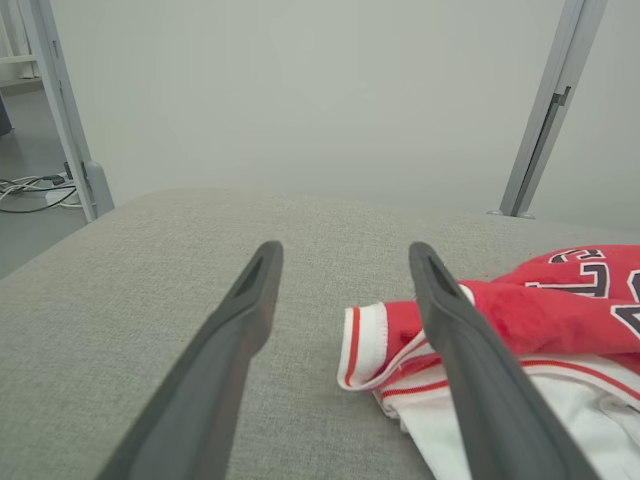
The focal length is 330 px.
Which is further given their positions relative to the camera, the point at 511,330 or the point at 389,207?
the point at 389,207

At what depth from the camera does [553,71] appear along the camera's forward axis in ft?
1.795

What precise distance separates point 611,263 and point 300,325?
0.238 m

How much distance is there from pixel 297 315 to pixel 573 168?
0.685 metres

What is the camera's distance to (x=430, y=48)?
0.575m

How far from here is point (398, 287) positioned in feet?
0.916

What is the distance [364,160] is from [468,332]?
2.228ft

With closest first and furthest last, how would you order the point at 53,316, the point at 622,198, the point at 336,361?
the point at 336,361
the point at 53,316
the point at 622,198

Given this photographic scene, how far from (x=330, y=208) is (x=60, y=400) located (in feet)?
0.984

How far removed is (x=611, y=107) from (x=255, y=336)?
30.68 inches

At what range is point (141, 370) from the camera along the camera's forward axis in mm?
220

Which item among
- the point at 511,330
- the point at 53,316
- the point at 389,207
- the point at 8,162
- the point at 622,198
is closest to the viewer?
the point at 511,330

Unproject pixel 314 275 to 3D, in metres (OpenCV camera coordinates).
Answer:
(-0.004, 0.031, 0.297)

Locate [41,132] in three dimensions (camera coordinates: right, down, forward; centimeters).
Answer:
(-149.8, -58.2, 188.9)

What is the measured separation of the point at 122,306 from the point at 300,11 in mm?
583

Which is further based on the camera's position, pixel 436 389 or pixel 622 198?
pixel 622 198

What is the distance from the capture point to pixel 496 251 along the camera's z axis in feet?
1.074

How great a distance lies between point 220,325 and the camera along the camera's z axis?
7.7 cm

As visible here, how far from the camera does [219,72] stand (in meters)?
0.693

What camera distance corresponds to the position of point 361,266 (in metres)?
0.305

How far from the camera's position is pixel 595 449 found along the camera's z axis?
156 mm

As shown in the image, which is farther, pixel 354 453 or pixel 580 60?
pixel 580 60

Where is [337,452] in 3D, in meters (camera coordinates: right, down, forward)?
(0.009, 0.110, 0.175)
